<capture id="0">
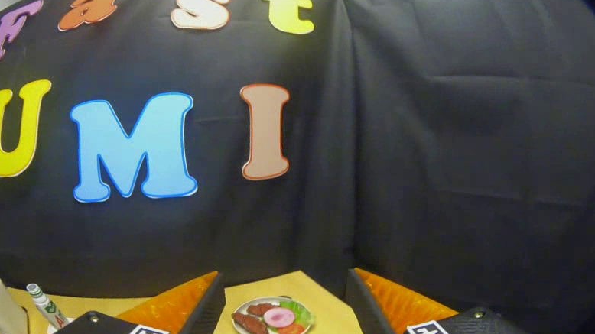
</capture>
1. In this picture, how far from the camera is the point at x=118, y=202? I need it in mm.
544 millimetres
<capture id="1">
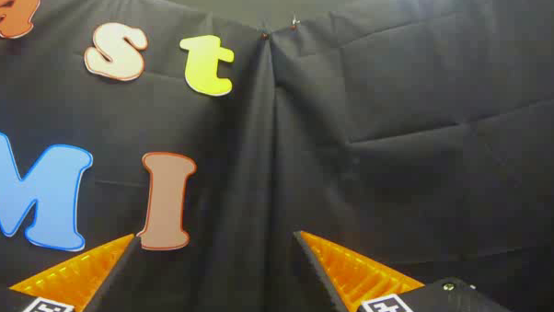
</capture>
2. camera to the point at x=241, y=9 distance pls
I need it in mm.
1365 millimetres
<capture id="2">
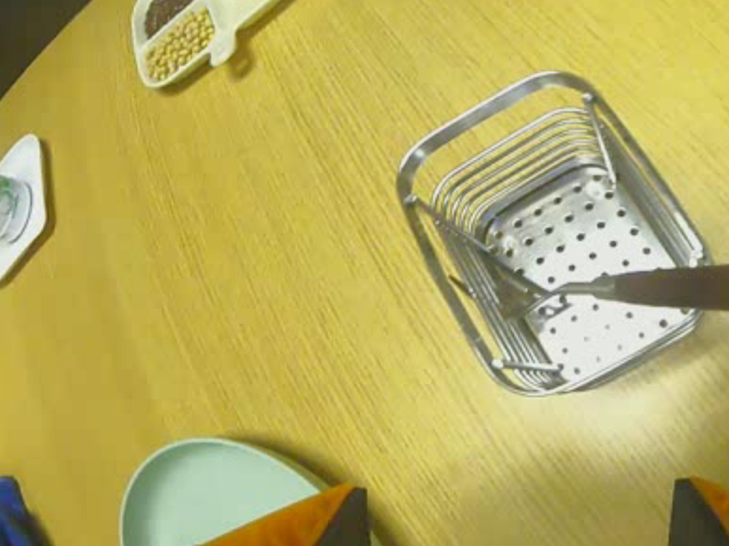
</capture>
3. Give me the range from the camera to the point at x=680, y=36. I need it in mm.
273 millimetres
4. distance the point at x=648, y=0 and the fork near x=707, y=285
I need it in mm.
237 millimetres
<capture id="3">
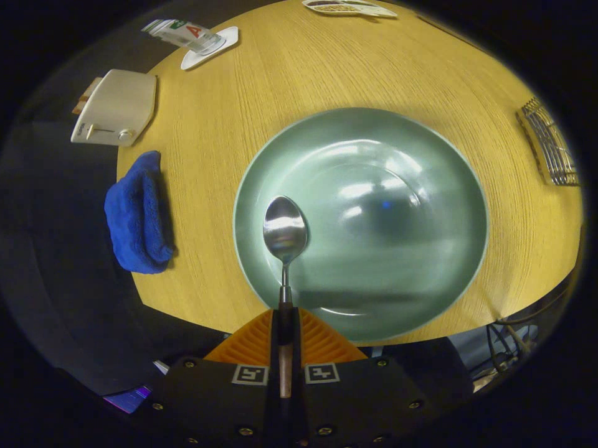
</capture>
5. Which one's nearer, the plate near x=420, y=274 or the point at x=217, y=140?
the plate near x=420, y=274
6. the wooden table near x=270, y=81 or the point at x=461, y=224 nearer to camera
the point at x=461, y=224
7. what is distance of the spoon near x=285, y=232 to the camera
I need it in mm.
176 millimetres
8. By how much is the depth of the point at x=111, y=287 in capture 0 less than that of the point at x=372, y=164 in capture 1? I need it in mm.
382 millimetres
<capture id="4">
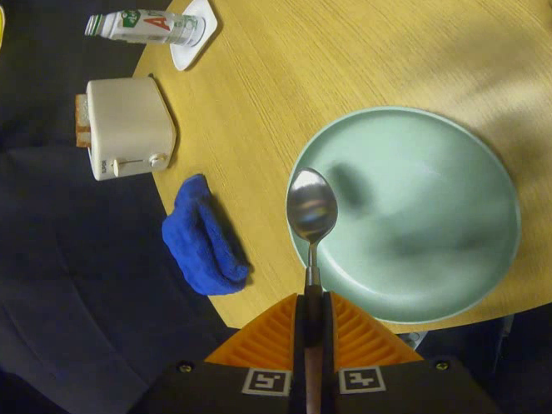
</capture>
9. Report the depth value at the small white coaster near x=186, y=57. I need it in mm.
381 millimetres
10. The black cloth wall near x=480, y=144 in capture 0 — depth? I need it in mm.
627 millimetres
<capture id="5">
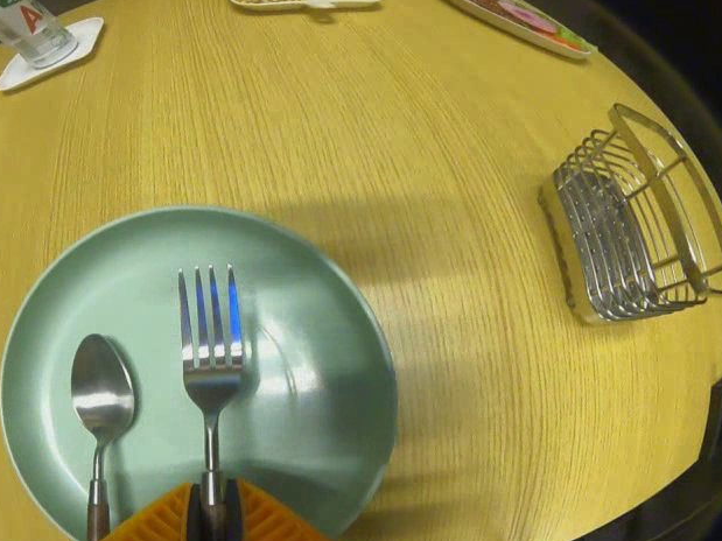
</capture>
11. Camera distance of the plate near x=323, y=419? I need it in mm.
161 millimetres
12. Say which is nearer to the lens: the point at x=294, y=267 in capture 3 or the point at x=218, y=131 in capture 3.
the point at x=294, y=267 in capture 3
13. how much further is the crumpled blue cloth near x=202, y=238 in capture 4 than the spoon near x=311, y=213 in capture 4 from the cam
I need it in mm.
215 millimetres
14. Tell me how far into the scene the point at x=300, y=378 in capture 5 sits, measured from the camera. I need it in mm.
168 millimetres
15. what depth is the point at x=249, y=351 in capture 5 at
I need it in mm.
172 millimetres
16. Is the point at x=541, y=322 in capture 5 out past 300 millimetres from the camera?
no
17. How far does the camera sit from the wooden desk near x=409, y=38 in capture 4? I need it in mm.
161 millimetres
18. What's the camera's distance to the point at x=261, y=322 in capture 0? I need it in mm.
518 millimetres
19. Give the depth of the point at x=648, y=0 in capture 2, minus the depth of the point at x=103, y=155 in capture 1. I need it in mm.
-448 millimetres
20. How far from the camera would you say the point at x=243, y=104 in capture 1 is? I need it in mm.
1147 millimetres
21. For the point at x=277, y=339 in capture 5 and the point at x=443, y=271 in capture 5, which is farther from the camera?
the point at x=443, y=271 in capture 5
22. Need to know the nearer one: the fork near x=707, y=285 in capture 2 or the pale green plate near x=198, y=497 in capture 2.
the fork
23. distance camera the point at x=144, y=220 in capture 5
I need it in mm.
168 millimetres
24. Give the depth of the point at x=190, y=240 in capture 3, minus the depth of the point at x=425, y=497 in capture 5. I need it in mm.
89 millimetres
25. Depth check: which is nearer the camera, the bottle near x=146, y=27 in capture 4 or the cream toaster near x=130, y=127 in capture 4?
the bottle
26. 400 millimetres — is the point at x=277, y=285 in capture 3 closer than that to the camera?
yes
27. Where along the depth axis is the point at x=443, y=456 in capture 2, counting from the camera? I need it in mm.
283 millimetres
